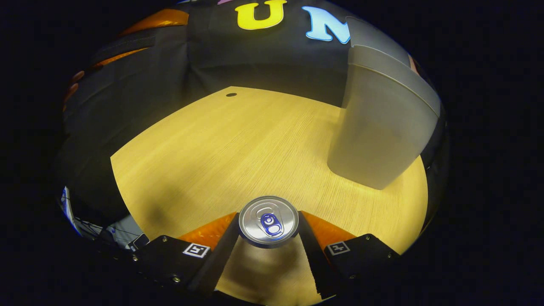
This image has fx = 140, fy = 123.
Which is nearer to the camera, would you say: the pop can located at (268, 221) or the garbage bin located at (378, 131)? Use a full sentence.
=> In this photo, of the pop can located at (268, 221) and the garbage bin located at (378, 131), the one closer to the camera is the pop can.
The surface at (285, 140) and the surface at (280, 65): which one is nearer to the camera? Use a full sentence.
=> Depth-wise, of the surface at (285, 140) and the surface at (280, 65), the nearer is the surface at (285, 140).
Between the surface at (270, 131) and the surface at (257, 171), what's closest to the camera? Use a full sentence.
=> Comparing the surface at (270, 131) with the surface at (257, 171), the nearer to the camera is the surface at (257, 171).
Estimate the extra distance from the camera to the surface at (293, 89) compared with the surface at (254, 254). Measure in mm. Use a full sentence.
=> Relative to the surface at (254, 254), the surface at (293, 89) is further back by 415 mm.
Find the depth of the surface at (251, 238). Measure in mm. Use a full sentence.
=> The z-distance from the camera to the surface at (251, 238) is 106 mm.
From the garbage bin located at (378, 131), how far is the pop can located at (268, 221) (mm)? Use a full sentence.
=> The garbage bin located at (378, 131) and the pop can located at (268, 221) sit about 205 mm from each other.
